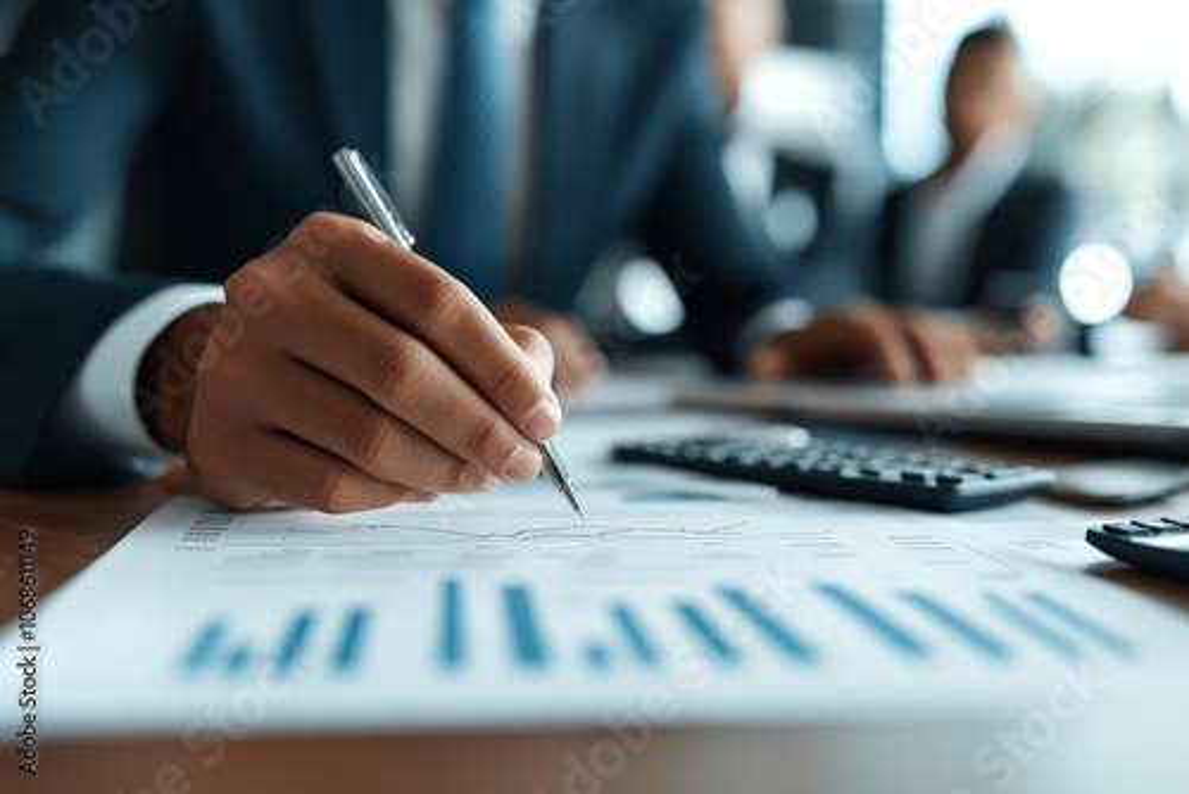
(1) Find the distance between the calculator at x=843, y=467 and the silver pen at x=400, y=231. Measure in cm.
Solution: 17.2 centimeters
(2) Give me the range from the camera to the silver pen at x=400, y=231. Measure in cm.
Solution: 51.1 centimeters
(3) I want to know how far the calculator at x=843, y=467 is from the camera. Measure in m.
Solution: 0.550 meters
